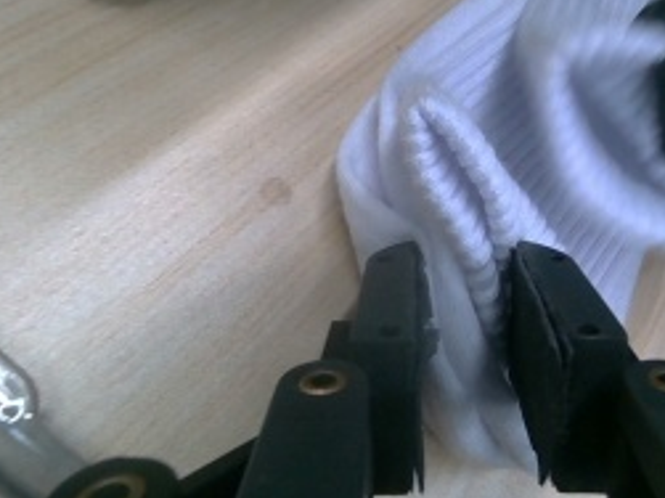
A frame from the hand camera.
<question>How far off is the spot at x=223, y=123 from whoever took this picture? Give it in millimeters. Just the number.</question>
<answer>117</answer>
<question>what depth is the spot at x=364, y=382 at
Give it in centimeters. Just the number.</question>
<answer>6.6</answer>
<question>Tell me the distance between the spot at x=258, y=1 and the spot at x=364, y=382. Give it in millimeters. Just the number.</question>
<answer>97</answer>
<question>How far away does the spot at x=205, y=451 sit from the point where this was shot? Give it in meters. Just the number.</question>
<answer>0.095</answer>
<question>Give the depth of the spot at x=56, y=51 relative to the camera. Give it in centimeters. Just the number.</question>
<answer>10.9</answer>
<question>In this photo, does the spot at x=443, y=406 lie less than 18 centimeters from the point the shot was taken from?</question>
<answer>Yes.</answer>
